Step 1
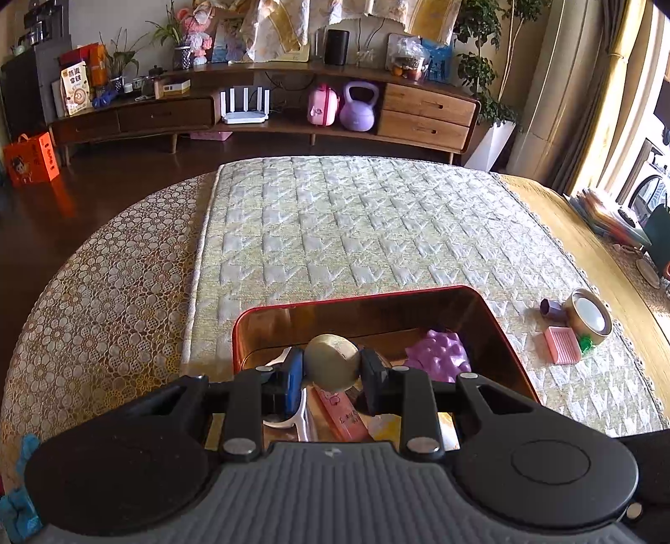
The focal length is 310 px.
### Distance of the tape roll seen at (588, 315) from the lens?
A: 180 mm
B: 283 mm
B

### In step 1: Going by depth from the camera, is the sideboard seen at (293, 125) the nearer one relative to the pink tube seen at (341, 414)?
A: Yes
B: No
B

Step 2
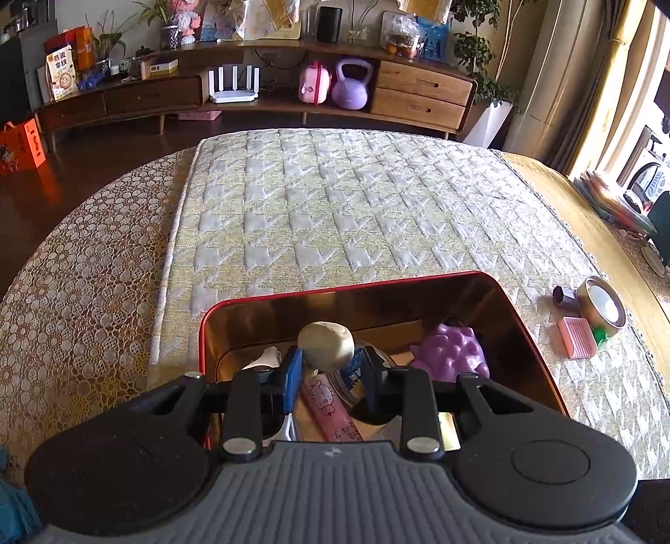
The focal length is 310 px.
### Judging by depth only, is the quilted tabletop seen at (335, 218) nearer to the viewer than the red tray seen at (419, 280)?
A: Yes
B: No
B

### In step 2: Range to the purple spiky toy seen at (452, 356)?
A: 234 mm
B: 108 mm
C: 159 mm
C

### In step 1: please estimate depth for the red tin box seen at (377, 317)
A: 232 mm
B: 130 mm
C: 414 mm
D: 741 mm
A

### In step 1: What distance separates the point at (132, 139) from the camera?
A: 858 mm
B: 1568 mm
B

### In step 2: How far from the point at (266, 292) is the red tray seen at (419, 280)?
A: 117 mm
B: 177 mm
A

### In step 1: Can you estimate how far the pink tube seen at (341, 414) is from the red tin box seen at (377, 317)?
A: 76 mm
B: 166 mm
A

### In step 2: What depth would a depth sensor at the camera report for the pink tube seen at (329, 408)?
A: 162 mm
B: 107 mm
A

